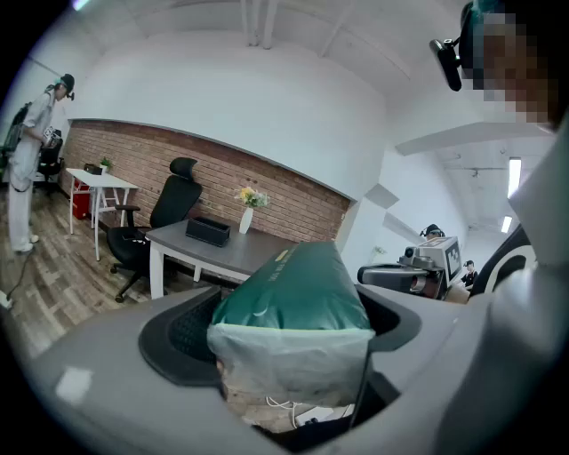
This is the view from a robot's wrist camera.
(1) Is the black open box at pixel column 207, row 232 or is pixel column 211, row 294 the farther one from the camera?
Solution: the black open box at pixel column 207, row 232
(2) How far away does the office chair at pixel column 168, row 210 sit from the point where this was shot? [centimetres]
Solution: 95 cm
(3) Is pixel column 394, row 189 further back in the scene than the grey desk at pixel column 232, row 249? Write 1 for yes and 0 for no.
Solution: 1
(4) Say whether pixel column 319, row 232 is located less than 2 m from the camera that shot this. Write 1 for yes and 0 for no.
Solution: 1
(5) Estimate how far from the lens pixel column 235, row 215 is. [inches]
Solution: 49 in
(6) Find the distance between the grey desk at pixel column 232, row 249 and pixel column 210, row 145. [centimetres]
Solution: 108 cm
